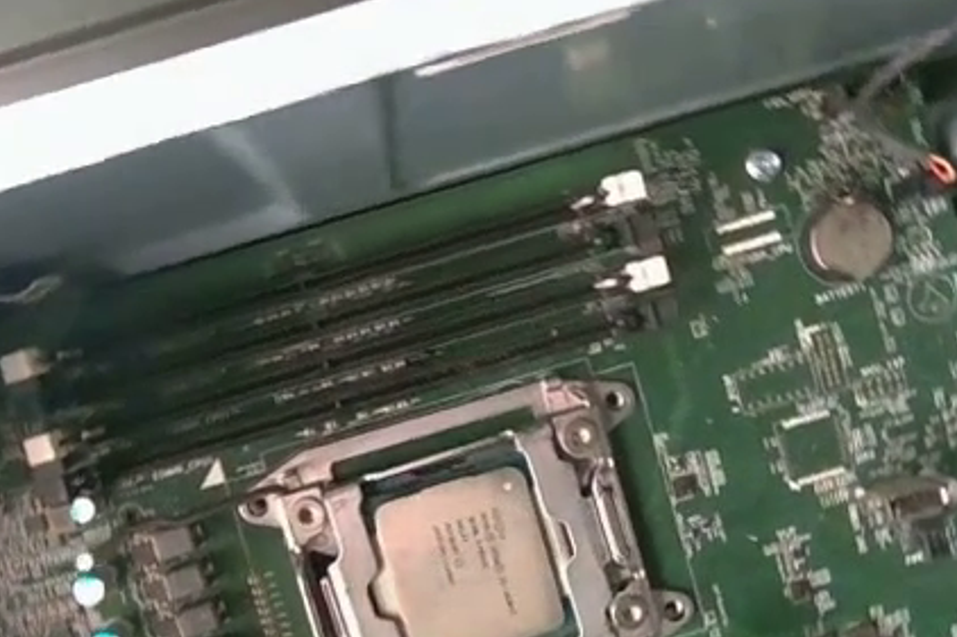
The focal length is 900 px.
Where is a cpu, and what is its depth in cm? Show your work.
Position in the image: (463, 554)
Edges: (372, 591), (547, 544)
Apparent span = √((547 − 372)² + (591 − 544)²) = 181 px
Real span ≈ 4.5 cm
Distance from the camera = focal length × real span ÷ apparent span = 900 × 4.5 ÷ 181 = 22.4 cm
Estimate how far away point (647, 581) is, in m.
0.23
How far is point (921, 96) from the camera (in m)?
0.24
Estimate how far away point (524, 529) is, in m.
0.22
